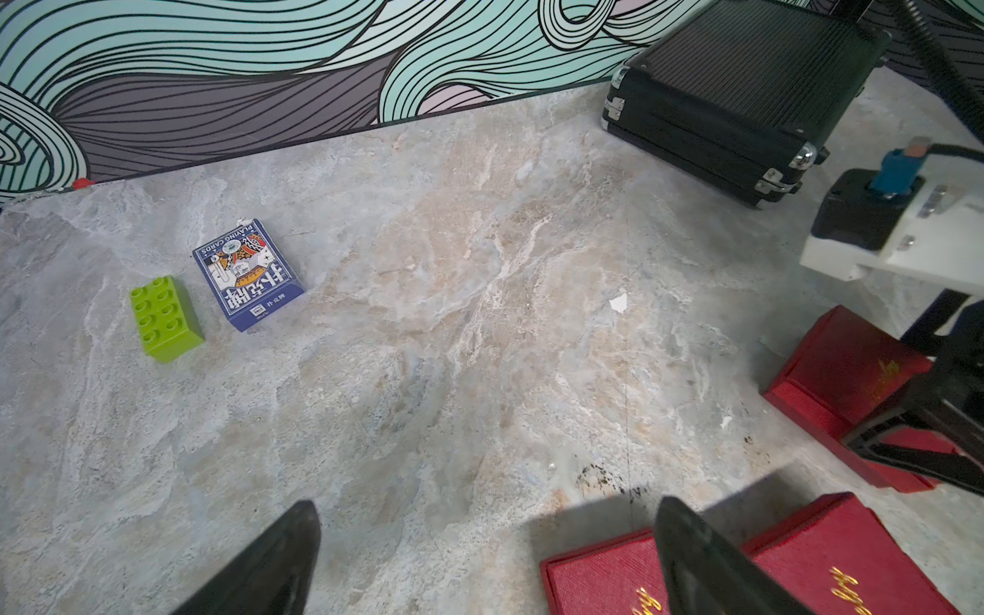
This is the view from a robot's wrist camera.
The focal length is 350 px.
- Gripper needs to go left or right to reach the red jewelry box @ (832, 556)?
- Right.
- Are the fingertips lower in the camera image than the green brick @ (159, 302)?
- Yes.
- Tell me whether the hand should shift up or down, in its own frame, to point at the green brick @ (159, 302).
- Down.
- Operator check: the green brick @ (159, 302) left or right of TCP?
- Left.
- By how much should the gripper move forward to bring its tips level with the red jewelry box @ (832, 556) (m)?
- About 0.046m.
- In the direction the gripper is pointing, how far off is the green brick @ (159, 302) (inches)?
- About 7.7in.
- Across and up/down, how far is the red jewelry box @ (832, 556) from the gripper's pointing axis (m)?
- 0.184m right / 0.101m down.
